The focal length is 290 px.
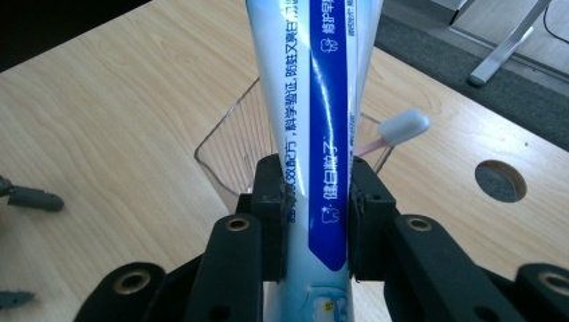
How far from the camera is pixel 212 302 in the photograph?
49 mm

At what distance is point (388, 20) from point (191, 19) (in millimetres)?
1227

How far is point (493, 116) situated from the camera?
13.55 inches

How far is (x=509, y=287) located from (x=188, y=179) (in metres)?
0.286

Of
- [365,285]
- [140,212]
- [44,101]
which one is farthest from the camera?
[44,101]

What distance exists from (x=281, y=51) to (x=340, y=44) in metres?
0.017

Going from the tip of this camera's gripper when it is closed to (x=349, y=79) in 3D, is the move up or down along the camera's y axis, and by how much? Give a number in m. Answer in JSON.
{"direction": "up", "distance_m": 0.030}

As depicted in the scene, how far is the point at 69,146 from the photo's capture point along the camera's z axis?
1.083 feet

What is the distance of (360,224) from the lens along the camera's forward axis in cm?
7.6

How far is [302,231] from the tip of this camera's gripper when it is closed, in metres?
0.033

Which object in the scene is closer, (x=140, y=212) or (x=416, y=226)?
(x=416, y=226)

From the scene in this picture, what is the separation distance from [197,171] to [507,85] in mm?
1366

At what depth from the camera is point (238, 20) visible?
0.444 meters

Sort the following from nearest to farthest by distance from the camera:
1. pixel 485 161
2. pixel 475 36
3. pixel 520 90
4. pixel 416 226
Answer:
1. pixel 416 226
2. pixel 485 161
3. pixel 520 90
4. pixel 475 36

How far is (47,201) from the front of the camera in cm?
27.2

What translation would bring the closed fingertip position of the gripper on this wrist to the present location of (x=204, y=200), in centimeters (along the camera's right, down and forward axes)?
(-8.8, 3.4, 18.1)

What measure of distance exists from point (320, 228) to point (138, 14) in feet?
1.678

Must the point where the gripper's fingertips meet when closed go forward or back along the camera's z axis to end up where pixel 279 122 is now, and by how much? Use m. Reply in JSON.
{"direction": "back", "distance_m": 0.027}

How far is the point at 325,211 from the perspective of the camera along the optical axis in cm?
8.2

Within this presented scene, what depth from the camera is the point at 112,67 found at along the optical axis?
0.396m

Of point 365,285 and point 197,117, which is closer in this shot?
point 365,285

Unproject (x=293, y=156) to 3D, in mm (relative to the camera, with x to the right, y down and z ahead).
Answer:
(3, -1, 84)

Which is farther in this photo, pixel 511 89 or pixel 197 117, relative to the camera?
pixel 511 89

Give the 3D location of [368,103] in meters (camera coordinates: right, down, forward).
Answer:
(0.103, -0.069, 0.356)

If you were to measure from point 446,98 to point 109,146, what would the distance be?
0.404 metres

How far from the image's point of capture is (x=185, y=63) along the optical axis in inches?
15.63

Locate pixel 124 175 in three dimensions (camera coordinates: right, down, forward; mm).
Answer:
(-170, 15, 310)
